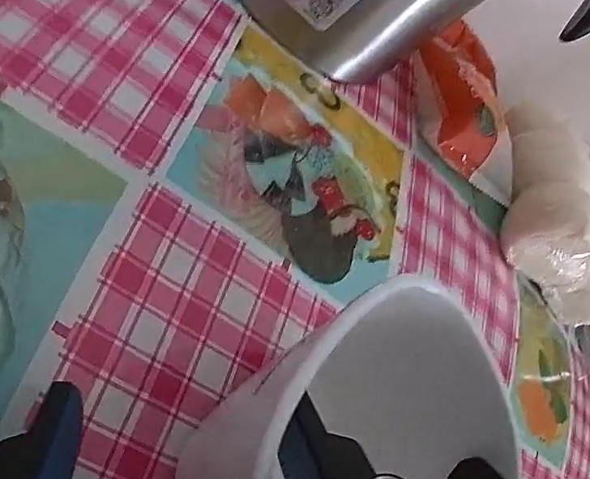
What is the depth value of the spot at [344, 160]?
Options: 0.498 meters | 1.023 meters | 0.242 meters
0.242 meters
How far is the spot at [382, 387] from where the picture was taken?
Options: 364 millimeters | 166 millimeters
166 millimeters
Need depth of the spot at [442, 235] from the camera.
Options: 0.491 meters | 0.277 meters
0.277 meters
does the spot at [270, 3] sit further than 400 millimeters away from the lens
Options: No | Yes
No
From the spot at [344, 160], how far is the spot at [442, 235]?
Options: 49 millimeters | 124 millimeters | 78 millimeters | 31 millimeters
78 millimeters
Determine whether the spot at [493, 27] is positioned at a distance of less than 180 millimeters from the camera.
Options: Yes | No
No
